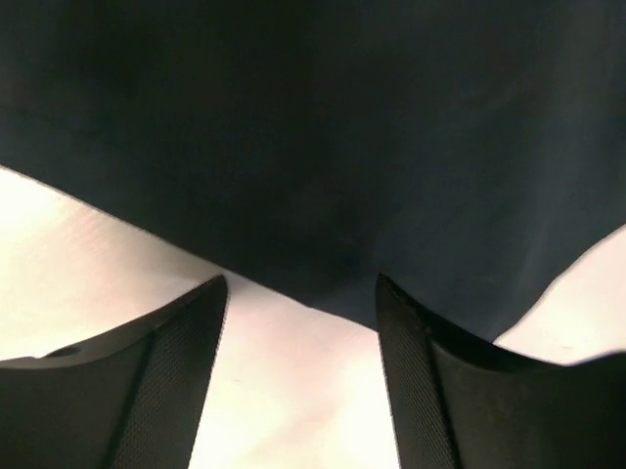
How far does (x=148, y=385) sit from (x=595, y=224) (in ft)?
0.686

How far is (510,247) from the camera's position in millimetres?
177

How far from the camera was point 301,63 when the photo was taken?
0.110m

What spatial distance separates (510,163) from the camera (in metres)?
0.152

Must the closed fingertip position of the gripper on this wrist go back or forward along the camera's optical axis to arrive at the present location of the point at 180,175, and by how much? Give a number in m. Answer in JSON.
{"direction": "back", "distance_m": 0.031}

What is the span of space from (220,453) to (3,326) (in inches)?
5.05

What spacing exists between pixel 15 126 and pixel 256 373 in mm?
134

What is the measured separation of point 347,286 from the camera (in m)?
0.162

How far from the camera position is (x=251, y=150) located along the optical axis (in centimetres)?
11.9

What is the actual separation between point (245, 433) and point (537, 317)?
0.576 ft

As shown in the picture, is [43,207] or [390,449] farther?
[390,449]

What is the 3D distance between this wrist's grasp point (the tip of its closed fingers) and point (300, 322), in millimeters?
30

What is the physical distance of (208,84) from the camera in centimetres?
10.6

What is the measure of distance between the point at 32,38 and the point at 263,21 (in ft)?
0.182

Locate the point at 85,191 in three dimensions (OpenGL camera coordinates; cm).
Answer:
(-6.8, 1.4, -11.3)

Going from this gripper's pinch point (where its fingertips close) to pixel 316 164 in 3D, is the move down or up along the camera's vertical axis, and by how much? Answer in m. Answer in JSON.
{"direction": "up", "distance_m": 0.041}

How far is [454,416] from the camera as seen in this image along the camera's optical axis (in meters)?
0.067

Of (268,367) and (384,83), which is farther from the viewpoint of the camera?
(268,367)

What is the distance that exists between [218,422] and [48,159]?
0.481 ft

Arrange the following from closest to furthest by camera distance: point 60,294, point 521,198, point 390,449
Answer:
1. point 60,294
2. point 521,198
3. point 390,449

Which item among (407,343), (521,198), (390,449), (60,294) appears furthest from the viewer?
(390,449)

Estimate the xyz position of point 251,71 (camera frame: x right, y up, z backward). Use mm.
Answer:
(-17, 47, -107)

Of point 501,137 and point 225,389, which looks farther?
point 225,389

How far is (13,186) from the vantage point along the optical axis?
11.1cm

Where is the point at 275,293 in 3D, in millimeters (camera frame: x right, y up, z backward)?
(-15, -23, -157)

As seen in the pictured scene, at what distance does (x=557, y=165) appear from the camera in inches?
6.35

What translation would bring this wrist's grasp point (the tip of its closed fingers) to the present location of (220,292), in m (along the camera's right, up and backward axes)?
(-0.029, -0.004, 0.006)
